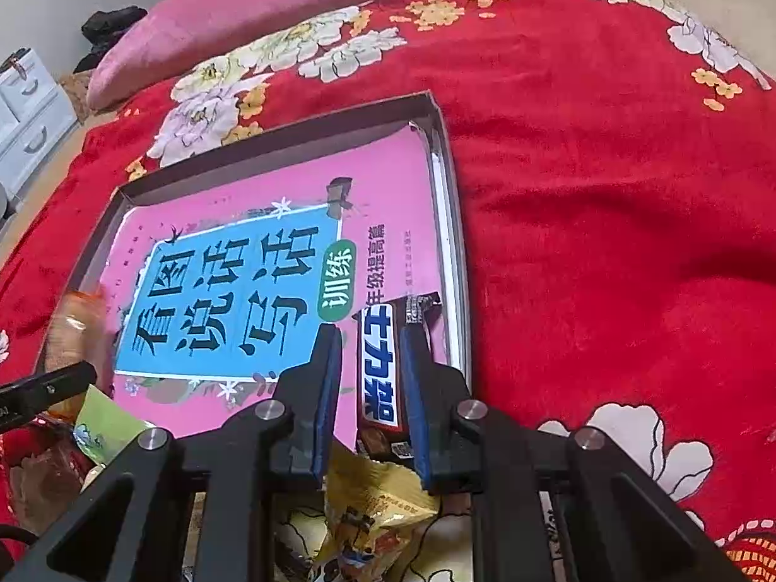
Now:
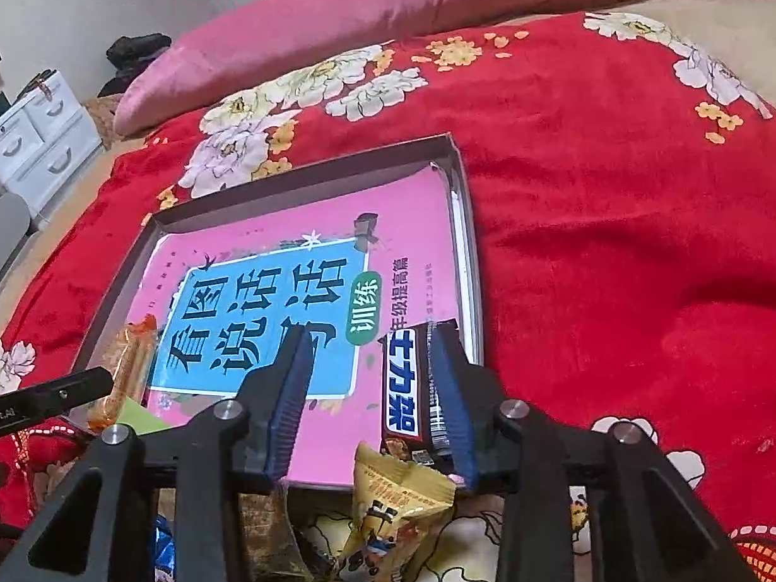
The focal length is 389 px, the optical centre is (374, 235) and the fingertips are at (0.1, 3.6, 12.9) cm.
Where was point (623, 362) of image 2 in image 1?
[622, 340]
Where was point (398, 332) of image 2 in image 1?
[374, 308]
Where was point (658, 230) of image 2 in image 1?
[656, 195]
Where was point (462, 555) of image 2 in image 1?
[450, 556]
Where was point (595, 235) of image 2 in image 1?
[590, 199]
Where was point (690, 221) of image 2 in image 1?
[690, 188]
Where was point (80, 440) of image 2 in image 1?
[51, 431]
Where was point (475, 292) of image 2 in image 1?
[459, 261]
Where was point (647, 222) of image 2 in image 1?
[644, 188]
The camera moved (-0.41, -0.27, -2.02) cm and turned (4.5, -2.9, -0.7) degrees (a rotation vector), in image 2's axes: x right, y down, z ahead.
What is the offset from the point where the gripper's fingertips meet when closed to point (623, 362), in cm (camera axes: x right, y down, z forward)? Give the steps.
Match in image 1: (622, 340)
Lens distortion: too large to triangulate
Depth by eye ≈ 14.9 cm
Right of the camera ≈ 11.8 cm
Down from the camera ≈ 6.0 cm
From the fingertips = (right, down, depth) − fingertips = (11.8, 6.0, 14.9) − (0.1, 3.6, 12.9) = (11.7, 2.4, 2.0) cm
Between the fingers? no
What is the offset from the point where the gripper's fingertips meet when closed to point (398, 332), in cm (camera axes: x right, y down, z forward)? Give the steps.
Match in image 1: (374, 308)
Lens distortion: small
With the camera's turn undone = (374, 308) rotated by (-4.5, 2.9, 0.7) degrees = (393, 340)
Parallax in y = 340 − 332 = 8 px, too small to triangulate
Depth by eye ≈ 18.5 cm
Right of the camera = (x − centre x) × depth / focal length = (398 − 374) × 18.5 / 389 = 1.1 cm
Down from the camera = (y − centre y) × depth / focal length = (332 − 235) × 18.5 / 389 = 4.6 cm
From the fingertips = (right, down, depth) − fingertips = (1.1, 4.6, 18.5) − (0.1, 3.6, 12.9) = (1.0, 1.0, 5.6) cm
Between the fingers? no
